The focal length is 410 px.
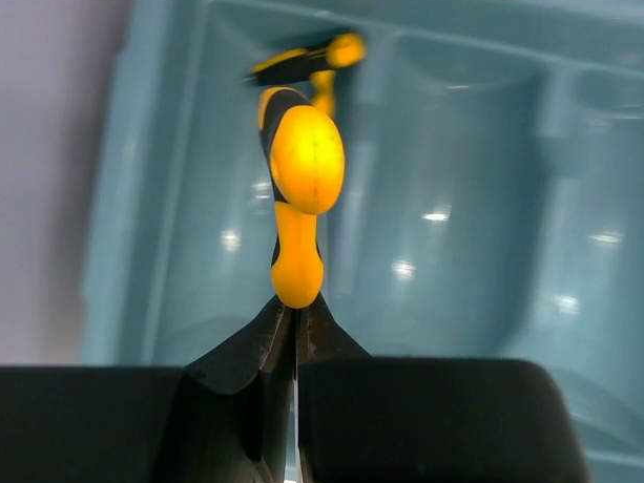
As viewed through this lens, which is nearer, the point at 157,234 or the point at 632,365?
the point at 157,234

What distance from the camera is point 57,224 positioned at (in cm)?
23.3

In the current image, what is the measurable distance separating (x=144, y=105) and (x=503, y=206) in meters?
0.23

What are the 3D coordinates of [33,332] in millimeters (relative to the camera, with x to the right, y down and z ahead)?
(-163, 51, 225)

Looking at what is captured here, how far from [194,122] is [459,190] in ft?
0.61

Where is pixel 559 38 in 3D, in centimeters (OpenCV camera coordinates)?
(14.1, -12.1, 24.7)

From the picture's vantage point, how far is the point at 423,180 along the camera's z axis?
0.29 metres

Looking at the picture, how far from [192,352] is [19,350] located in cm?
9.7

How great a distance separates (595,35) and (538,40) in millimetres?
29

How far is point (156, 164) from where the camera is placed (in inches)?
9.40

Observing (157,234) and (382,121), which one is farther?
(382,121)

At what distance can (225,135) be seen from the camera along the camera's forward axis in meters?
0.28

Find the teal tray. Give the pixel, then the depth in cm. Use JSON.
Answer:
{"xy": [476, 213], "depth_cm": 28.9}

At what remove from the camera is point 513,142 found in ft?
0.90

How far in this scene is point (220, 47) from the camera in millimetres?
269

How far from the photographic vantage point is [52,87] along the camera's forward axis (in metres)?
0.21

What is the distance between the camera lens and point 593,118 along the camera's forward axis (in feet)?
0.97

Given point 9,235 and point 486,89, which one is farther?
point 486,89
